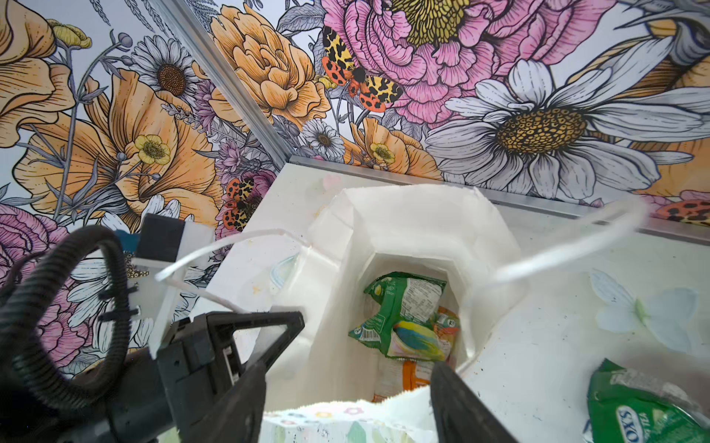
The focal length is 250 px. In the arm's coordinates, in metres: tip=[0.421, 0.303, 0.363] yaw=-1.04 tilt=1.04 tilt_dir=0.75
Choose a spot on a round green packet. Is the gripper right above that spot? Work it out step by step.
Round green packet: at (633, 416)
Spot straight below the gripper: (427, 388)
Offset right in the image ≈ 0.203 m
Offset up in the image ≈ -0.027 m
Image right, in the arm's axes = (cos(yaw), sin(yaw)) = (cos(-1.04), sin(-1.04)) = (0.506, -0.862)
Image up, in the arm's axes = (-sin(yaw), cos(yaw)) = (0.862, 0.506)
Move = offset right * image right + offset up * image up = 0.203 * (0.506, -0.862) + (-0.027) * (0.862, 0.506) = (0.079, -0.189) m
Goal = tip + move = (0.421, 0.303) + (0.079, -0.189) = (0.500, 0.114) m
Distance to move = sqrt(0.079^2 + (-0.189)^2) = 0.205 m
Lined up (within 0.02 m)? 0.205 >= 0.02, so no
